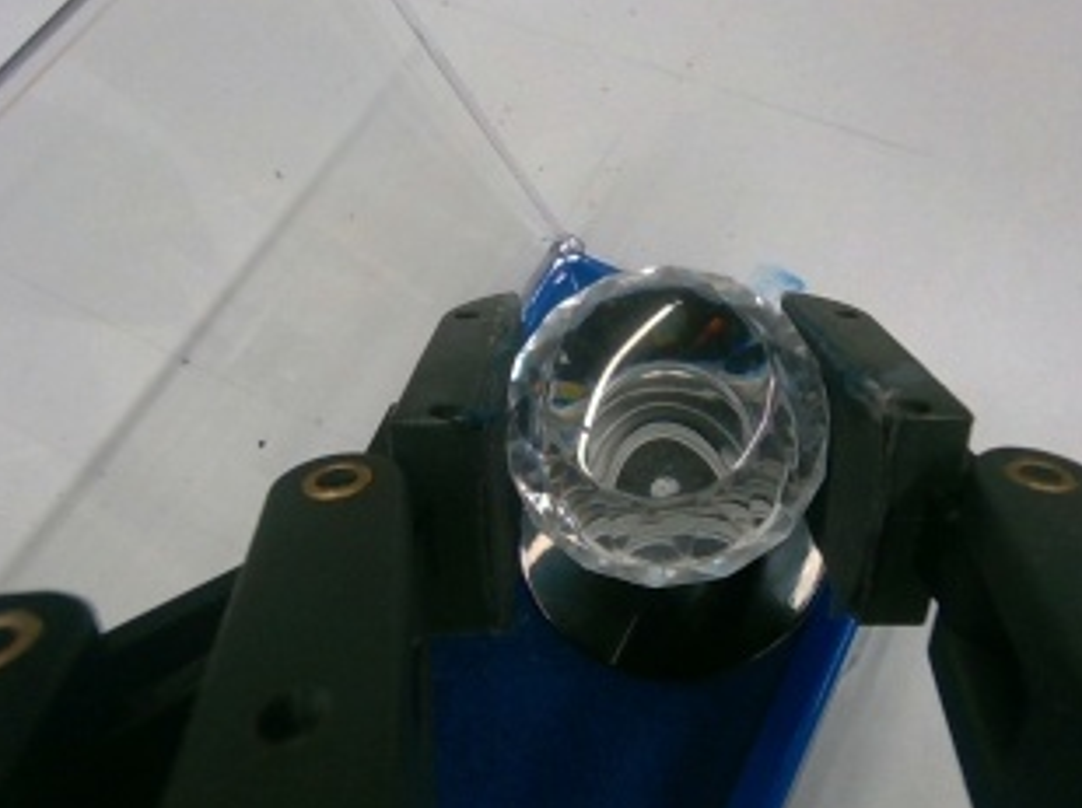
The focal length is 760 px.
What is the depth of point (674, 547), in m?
0.091
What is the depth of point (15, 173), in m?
0.199
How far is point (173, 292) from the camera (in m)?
0.182
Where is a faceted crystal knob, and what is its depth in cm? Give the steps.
Pixel: (667, 386)
Edge pixels: (667, 271), (667, 585)
Size in pixels = 585 - 271 = 314 px
Physical size: about 3.9 cm
Distance from the camera = focal length * physical size / size in pixels = 760 * 3.9 / 314 = 9.4 cm
